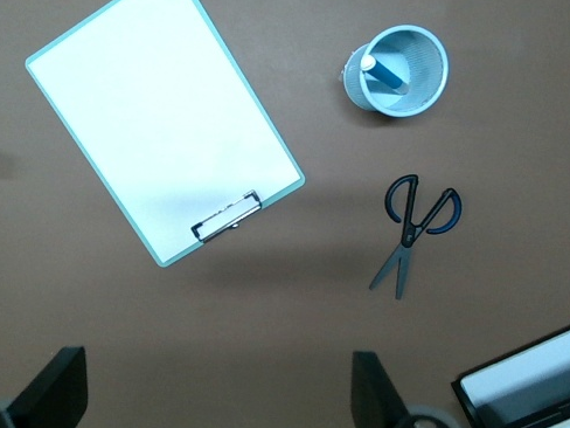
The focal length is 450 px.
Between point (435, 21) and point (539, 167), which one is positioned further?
point (539, 167)

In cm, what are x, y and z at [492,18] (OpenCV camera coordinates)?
(24.6, -23.3, 54.5)

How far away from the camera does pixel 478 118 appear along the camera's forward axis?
569mm

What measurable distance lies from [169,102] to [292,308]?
309mm

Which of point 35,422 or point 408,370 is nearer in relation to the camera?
point 35,422

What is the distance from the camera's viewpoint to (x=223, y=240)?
584 millimetres

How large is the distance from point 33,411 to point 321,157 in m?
0.49

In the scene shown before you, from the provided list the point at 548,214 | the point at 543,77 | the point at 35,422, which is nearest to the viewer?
the point at 35,422

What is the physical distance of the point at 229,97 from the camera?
54.5cm

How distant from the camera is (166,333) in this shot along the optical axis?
23.87 inches

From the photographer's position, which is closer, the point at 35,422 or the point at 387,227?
the point at 35,422

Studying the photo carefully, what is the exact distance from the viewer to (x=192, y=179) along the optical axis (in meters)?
0.56

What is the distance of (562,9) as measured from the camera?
547 mm

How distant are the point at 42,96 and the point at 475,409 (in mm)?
695

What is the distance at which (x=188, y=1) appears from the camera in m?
0.52

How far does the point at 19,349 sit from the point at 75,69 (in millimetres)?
386

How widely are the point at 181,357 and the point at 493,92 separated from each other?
20.73 inches

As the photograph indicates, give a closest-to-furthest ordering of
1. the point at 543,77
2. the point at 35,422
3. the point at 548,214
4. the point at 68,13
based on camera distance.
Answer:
the point at 35,422
the point at 68,13
the point at 543,77
the point at 548,214

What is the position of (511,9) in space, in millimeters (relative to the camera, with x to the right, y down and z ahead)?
(268, -243, 544)

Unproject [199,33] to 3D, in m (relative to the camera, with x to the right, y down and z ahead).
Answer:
(-0.103, -0.216, 0.527)

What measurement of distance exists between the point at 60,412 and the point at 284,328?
50.0 cm

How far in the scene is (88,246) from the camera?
1.889 ft

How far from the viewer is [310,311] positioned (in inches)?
24.03
